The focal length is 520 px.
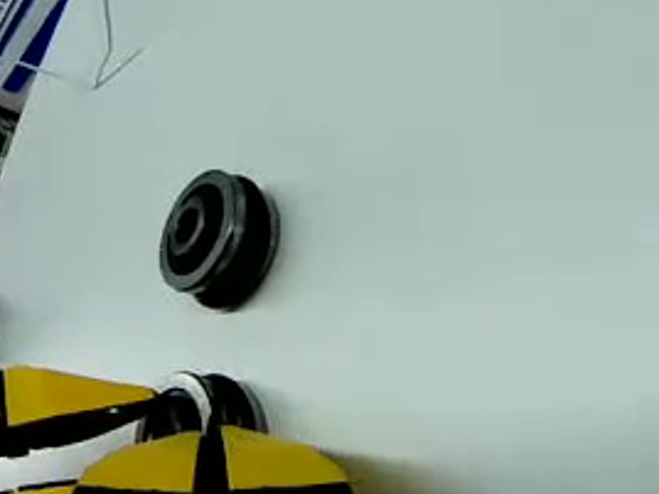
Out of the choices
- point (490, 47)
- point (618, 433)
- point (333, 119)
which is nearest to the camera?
point (618, 433)

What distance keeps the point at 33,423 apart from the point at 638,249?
156mm

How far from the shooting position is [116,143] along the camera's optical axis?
299 mm

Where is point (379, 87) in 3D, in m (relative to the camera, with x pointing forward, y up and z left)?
(0.151, 0.047, -0.016)

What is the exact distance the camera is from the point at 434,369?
11.2cm

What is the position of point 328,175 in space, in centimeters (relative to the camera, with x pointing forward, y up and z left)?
(15.5, 2.1, 0.0)

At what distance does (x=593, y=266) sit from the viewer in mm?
93

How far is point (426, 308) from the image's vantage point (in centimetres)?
11.8

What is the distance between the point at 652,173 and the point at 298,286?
99 millimetres

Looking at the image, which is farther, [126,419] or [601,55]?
[126,419]

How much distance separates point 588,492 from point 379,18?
146 mm

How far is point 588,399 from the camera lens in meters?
0.086

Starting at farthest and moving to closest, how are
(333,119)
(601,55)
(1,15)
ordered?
(1,15) > (333,119) > (601,55)

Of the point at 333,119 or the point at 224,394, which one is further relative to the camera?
the point at 333,119

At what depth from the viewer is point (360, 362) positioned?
12.6 cm

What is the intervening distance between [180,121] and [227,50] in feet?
0.140

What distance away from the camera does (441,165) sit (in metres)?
0.127

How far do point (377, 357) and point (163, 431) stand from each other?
64 mm

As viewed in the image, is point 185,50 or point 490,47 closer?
point 490,47

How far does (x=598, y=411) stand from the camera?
0.084m

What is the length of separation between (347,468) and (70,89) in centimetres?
48.5

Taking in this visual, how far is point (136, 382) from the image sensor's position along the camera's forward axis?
19.4cm

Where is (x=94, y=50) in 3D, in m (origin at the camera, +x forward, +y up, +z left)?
(0.443, 0.192, 0.224)
